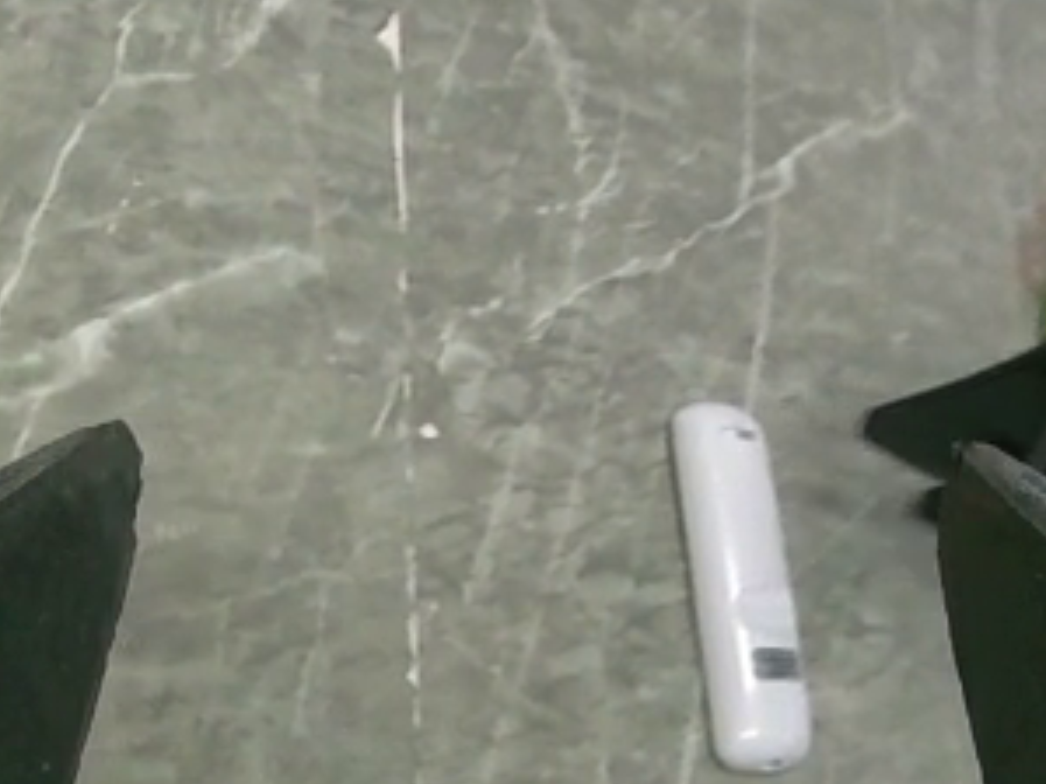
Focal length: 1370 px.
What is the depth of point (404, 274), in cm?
49.7
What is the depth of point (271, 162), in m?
0.476
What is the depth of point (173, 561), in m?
0.397
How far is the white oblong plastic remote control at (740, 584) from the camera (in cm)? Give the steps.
True size ≈ 14.2 cm
Edges: (716, 404), (767, 772)
Apparent size = √((767 - 716)² + (772 - 404)²) = 372 px
Distance from the camera = focal length × true size / apparent size = 1370 × 14.2 / 372 = 52.3 cm
